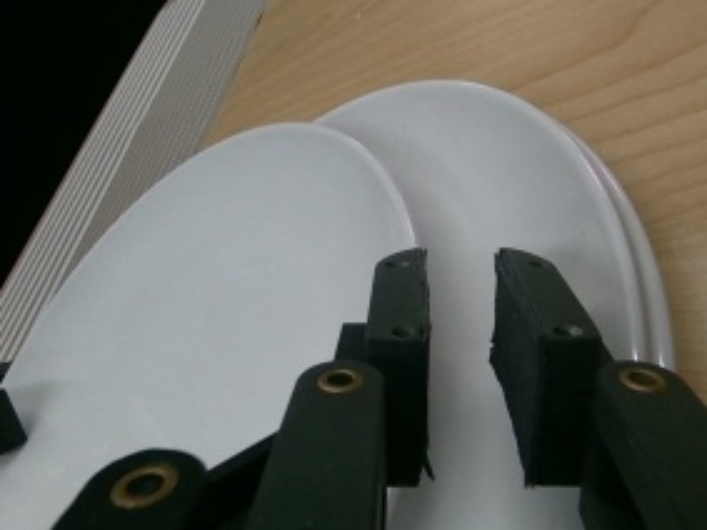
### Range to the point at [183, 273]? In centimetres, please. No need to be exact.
about 22 centimetres

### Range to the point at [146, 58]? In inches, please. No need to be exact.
about 24 inches

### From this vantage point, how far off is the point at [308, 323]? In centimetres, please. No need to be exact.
about 17 centimetres

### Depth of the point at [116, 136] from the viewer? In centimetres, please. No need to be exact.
about 55 centimetres

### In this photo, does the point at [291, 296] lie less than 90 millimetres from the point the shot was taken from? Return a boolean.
false

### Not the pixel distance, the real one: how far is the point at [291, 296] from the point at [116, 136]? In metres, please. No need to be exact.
about 0.44 metres

